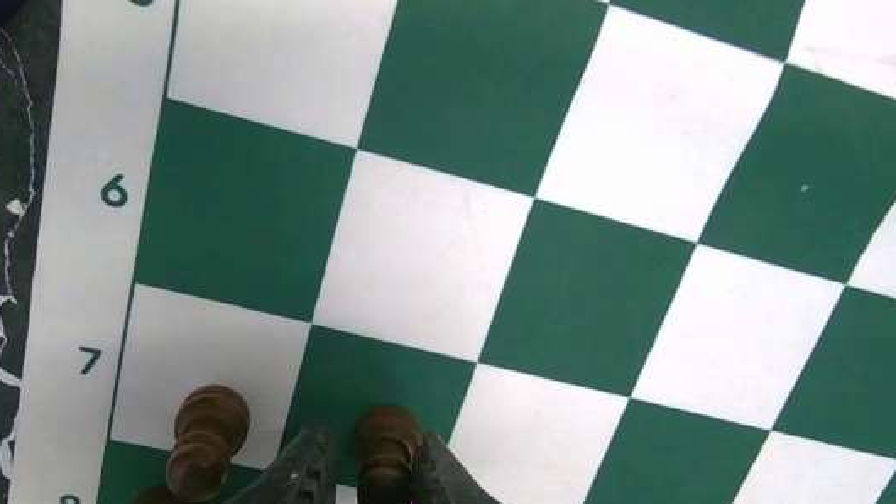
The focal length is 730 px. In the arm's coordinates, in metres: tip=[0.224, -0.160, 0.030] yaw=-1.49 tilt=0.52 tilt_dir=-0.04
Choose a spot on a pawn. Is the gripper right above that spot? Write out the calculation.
Pawn: pixel (386, 454)
Spot straight below the gripper: (370, 446)
Error right in the picture ≈ 0.004 m
Error up in the picture ≈ -0.002 m
Picture right, in the arm's axes = (cos(yaw), sin(yaw)) = (cos(-1.49), sin(-1.49)) = (0.081, -0.997)
Picture up, in the arm's axes = (-sin(yaw), cos(yaw)) = (0.997, 0.081)
Move = error right * picture right + error up * picture up = 0.004 * (0.081, -0.997) + (-0.002) * (0.997, 0.081) = (-0.002, -0.004) m
Goal = tip + move = (0.224, -0.160) + (-0.002, -0.004) = (0.222, -0.164) m
Distance to move = sqrt((-0.002)^2 + (-0.004)^2) = 0.004 m
Lined up (within 0.02 m)? 0.004 < 0.02, so yes
